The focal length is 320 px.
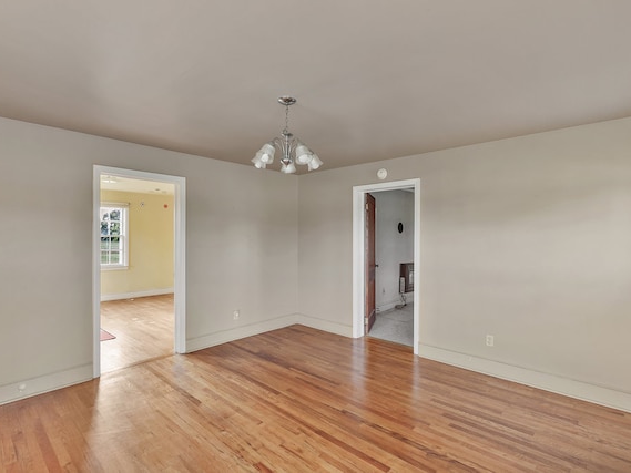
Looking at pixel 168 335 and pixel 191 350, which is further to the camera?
pixel 168 335

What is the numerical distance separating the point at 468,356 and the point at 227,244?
10.9 feet

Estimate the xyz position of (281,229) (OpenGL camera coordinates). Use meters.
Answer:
(-0.57, 0.11, -5.26)

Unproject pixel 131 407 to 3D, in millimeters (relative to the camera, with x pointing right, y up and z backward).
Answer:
(-1601, -1482, -2742)

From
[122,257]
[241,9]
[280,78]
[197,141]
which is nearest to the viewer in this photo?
[241,9]

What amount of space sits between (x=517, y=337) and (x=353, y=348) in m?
1.88

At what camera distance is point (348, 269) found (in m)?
4.86

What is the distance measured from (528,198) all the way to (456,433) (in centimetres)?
234

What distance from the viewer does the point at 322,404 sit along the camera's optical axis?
9.40 ft

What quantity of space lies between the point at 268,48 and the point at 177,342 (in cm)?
360

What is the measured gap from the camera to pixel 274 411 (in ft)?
8.97

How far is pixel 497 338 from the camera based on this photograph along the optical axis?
3553 mm

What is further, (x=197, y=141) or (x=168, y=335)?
(x=168, y=335)

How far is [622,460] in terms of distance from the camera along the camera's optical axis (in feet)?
7.39

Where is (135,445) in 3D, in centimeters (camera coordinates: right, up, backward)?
(-128, -149, -225)

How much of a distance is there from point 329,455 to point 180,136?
3155mm

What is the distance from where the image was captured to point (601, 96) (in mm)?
2440

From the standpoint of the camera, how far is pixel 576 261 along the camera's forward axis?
3.11 metres

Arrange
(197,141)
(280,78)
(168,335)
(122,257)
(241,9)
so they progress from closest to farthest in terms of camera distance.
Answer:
(241,9) → (280,78) → (197,141) → (168,335) → (122,257)

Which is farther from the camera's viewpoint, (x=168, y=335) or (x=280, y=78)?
(x=168, y=335)

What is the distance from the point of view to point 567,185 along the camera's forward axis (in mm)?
3155

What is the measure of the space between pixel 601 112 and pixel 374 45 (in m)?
2.29

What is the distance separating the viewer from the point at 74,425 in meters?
2.45
